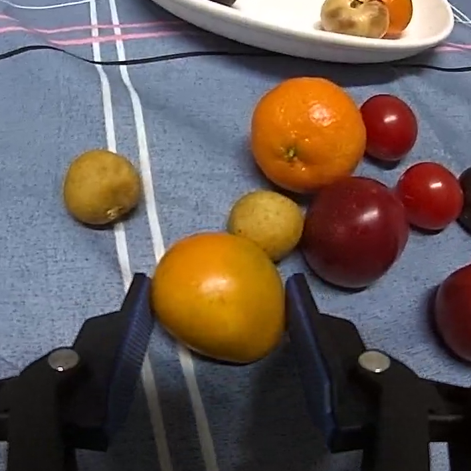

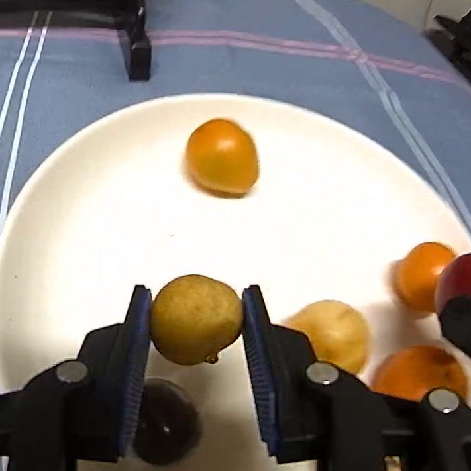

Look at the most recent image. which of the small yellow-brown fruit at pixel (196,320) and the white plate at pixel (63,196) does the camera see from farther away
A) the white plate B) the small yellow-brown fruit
A) the white plate
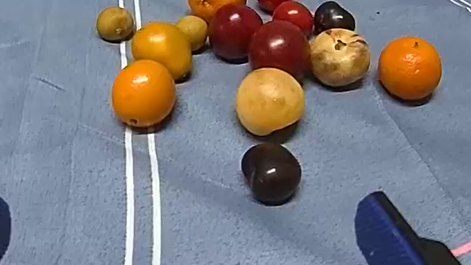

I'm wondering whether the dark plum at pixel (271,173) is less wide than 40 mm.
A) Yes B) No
A) Yes
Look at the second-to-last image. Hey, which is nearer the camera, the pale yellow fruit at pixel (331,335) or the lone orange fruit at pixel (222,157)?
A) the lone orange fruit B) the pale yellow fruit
B) the pale yellow fruit
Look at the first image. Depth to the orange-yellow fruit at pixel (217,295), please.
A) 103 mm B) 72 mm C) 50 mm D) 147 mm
A) 103 mm
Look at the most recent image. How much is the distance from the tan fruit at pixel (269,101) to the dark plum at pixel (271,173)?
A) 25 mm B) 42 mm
B) 42 mm
